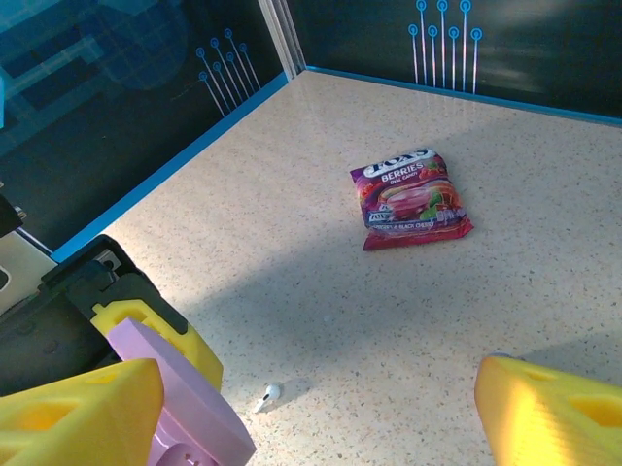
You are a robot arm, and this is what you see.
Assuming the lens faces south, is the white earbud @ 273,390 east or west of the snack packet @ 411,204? east
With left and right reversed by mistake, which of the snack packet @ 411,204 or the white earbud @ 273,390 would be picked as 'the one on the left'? the snack packet
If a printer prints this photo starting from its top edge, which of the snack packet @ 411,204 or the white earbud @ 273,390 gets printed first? the snack packet
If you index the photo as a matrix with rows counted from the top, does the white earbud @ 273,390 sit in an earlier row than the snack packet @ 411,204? no
